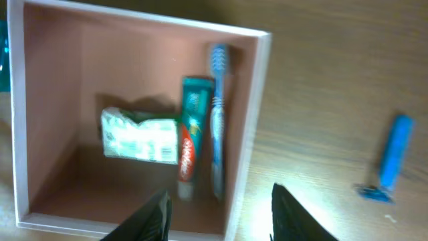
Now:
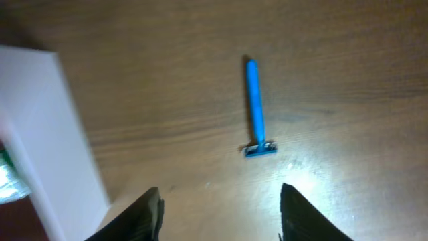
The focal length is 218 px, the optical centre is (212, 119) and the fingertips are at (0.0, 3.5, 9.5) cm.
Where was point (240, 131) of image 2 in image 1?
[359, 171]
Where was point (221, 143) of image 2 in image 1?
[339, 175]
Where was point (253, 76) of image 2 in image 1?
[401, 130]
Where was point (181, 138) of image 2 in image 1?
[310, 159]
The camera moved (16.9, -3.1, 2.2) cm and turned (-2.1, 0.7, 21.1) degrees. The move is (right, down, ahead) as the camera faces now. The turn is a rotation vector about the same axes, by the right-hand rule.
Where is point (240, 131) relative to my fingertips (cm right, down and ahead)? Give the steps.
Same point in image 1: (359, 171)
Lens distortion: small
With the camera's turn undone = (359, 171) rotated by (2.1, -0.7, -21.1) degrees = (362, 107)
Parallax in x = 362 - 240 = 122 px
Pixels from centre = 362 - 212 = 150 px
Depth = (focal length * move right - pixels from centre * move ahead) / parallax = (218 * 16.9 - 150 * 2.2) / 122 = (3684.2 - 330) / 122 = 3354.2 / 122 = 27.5 cm
Right of the camera = (x - centre x) * depth / focal length = (240 - 212) * 27.5 / 218 = 3.5 cm
Down from the camera = (y - centre y) * depth / focal length = (131 - 119) * 27.5 / 218 = 1.5 cm
Offset = (right, down, depth) - fingertips = (3.5, 1.5, 27.5) - (0.0, 3.5, 9.5) = (3.5, -2.0, 18.0) cm
If I closed now, would that point be between the fingertips? no
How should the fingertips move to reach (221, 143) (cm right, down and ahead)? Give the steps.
Same point in image 1: (339, 175)
Lens distortion: small
With the camera's turn undone = (339, 175) rotated by (2.1, -0.7, -21.1) degrees = (345, 118)
Parallax in x = 345 - 221 = 124 px
Pixels from centre = 345 - 212 = 133 px
Depth = (focal length * move right - pixels from centre * move ahead) / parallax = (218 * 16.9 - 133 * 2.2) / 124 = (3684.2 - 292.6) / 124 = 3391.6 / 124 = 27.4 cm
Right of the camera = (x - centre x) * depth / focal length = (221 - 212) * 27.4 / 218 = 1.1 cm
Down from the camera = (y - centre y) * depth / focal length = (143 - 119) * 27.4 / 218 = 3.0 cm
Offset = (right, down, depth) - fingertips = (1.1, 3.0, 27.4) - (0.0, 3.5, 9.5) = (1.1, -0.5, 17.9) cm
If I closed now, would that point be between the fingertips? no
